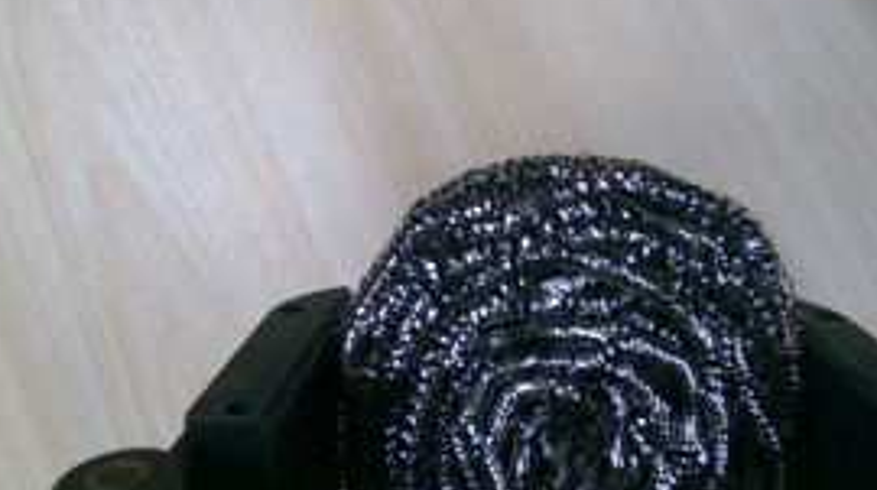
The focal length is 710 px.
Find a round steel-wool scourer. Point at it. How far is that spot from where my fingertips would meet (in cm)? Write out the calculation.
Where the fingertips would meet: at (535, 326), depth ≈ 11.2 cm
Round steel-wool scourer: at (573, 329), depth ≈ 6.3 cm
Forward = object depth - fingertip depth = 6.3 - 11.2 = -4.9 cm
Right of the fingertips ≈ 0.0 cm
Down from the fingertips ≈ -0.3 cm
Distance = √(forward² + right² + down²) = √((-4.9)² + 0.0² + (-0.3)²) = 4.9 cm
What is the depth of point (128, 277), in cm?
15.1
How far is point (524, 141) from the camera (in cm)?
14.5
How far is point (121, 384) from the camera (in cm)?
15.2
